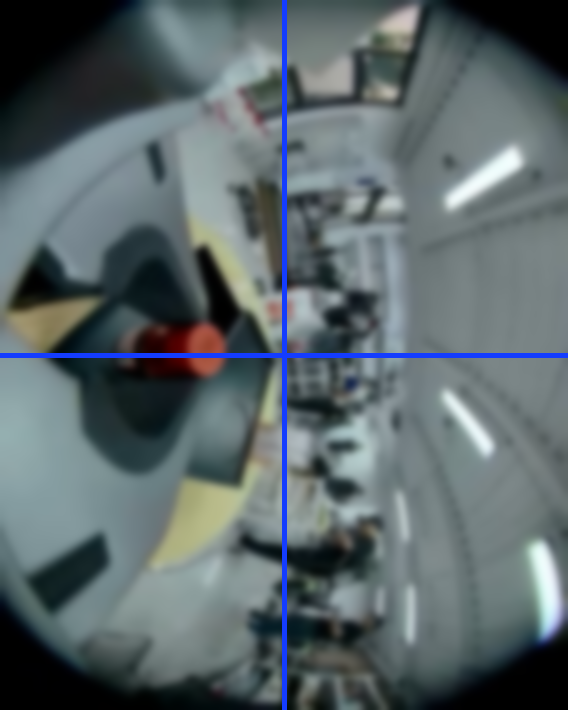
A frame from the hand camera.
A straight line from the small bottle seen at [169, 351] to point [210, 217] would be 1.82 m long.
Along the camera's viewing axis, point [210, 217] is 1.23 m out.
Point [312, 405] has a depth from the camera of 2.50 m.
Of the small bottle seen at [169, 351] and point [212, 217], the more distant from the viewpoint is point [212, 217].
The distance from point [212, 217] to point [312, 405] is 2.66 m.
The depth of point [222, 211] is 1.39 m.
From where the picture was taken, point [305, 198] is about 2.97 m away.
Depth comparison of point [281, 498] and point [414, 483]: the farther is point [414, 483].
